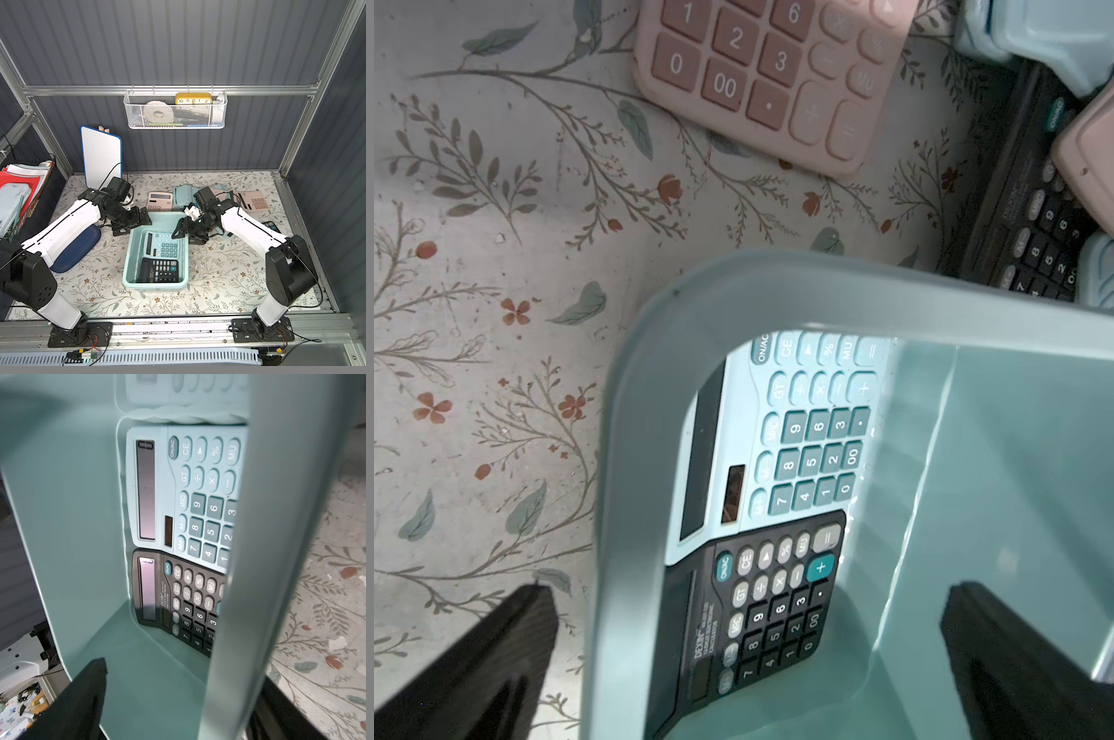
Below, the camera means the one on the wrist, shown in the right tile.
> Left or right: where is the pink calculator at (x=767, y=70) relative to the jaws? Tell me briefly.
Right.
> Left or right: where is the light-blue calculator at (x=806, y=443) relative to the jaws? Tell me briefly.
Right.
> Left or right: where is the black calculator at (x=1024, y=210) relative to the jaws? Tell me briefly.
Right.
